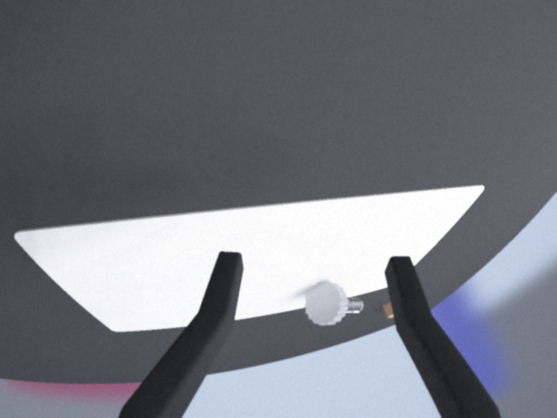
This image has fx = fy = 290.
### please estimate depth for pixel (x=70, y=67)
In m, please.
Approx. 0.081 m

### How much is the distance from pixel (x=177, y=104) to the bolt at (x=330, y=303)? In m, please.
Approx. 0.246 m

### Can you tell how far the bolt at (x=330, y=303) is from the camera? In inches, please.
Approx. 11.3 in

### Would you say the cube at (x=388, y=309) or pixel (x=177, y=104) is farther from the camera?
The cube at (x=388, y=309)

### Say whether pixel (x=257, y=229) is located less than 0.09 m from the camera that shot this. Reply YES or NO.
NO

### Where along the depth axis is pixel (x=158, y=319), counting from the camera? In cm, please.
Approx. 29.3 cm

